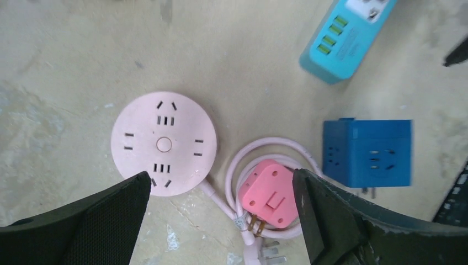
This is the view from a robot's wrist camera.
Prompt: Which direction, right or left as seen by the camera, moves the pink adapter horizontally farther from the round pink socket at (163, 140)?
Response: Right

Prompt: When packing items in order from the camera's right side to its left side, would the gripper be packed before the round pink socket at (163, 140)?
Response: Yes

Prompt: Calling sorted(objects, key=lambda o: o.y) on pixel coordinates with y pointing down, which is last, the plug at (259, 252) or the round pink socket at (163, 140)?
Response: The plug

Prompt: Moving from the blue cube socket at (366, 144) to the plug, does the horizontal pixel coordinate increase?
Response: No

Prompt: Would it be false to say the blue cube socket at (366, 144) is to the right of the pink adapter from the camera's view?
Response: No

